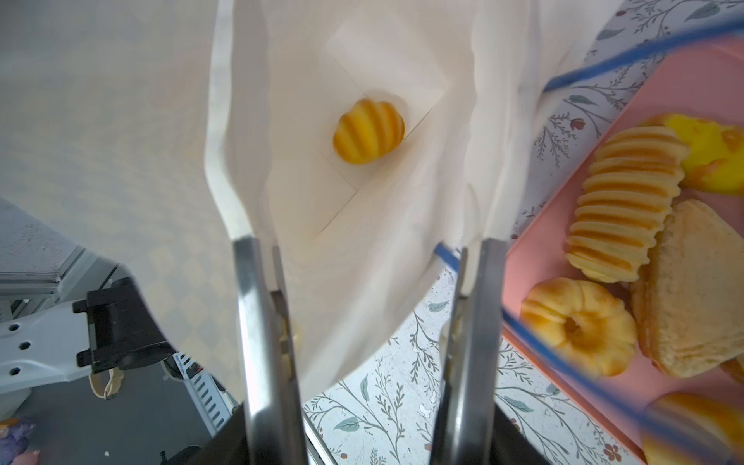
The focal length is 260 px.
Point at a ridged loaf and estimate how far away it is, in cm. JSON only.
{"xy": [628, 202], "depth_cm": 23.5}
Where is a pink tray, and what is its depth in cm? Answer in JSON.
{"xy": [543, 249], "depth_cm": 29.3}
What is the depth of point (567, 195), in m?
0.295
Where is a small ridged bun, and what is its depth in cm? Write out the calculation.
Location: (368, 131)
Opposite edges: (348, 111), (388, 153)
Apparent span = sqrt((388 - 348)**2 + (153 - 111)**2) = 58 px
Real span ~ 5.4 cm
Distance = focal length * real span / apparent span = 260 * 5.4 / 58 = 24.2 cm
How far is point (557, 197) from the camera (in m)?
0.297
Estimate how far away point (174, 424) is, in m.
0.382
